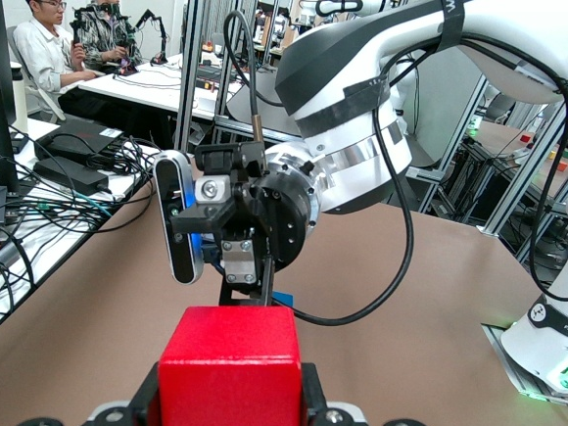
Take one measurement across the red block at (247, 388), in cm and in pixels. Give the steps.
Real span ≈ 4.9 cm
Opposite edges: (160, 388), (301, 388)
Apparent span = 301 − 160 = 141 px
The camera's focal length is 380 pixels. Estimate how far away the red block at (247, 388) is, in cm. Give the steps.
Distance = focal length × real span ÷ apparent span = 380 × 4.9 ÷ 141 = 13.2 cm
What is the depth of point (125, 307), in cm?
71.1
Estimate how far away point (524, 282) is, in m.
1.15
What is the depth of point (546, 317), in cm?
75.8
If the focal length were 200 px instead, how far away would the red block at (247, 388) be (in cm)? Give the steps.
Distance = focal length × real span ÷ apparent span = 200 × 4.9 ÷ 141 = 7.0 cm
